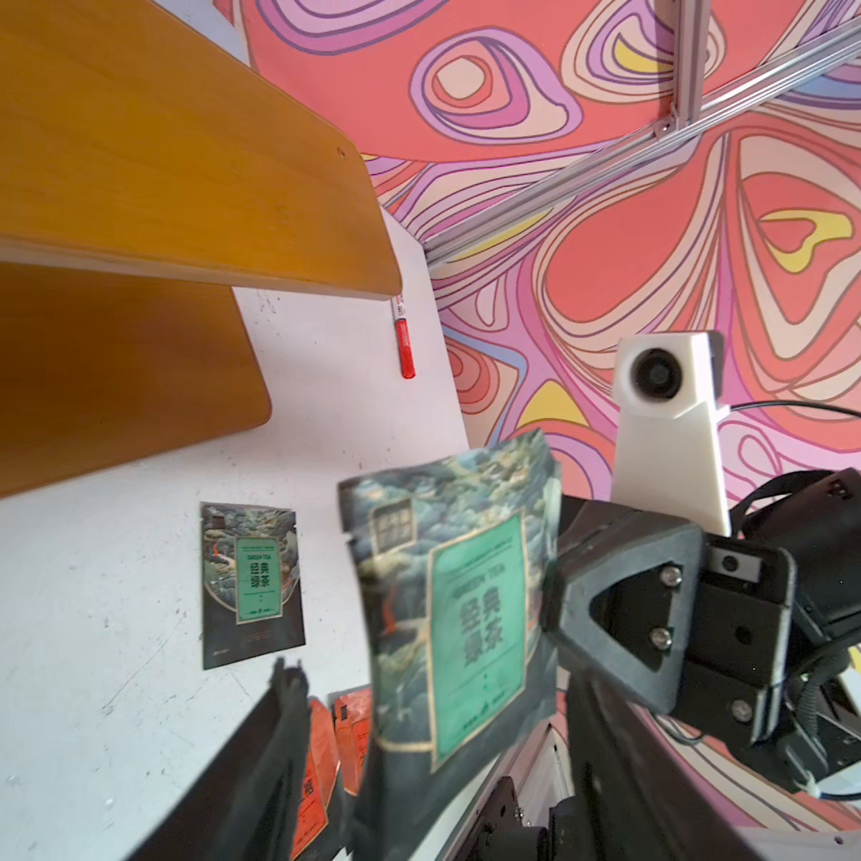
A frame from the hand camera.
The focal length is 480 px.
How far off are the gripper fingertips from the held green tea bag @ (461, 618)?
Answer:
About 16mm
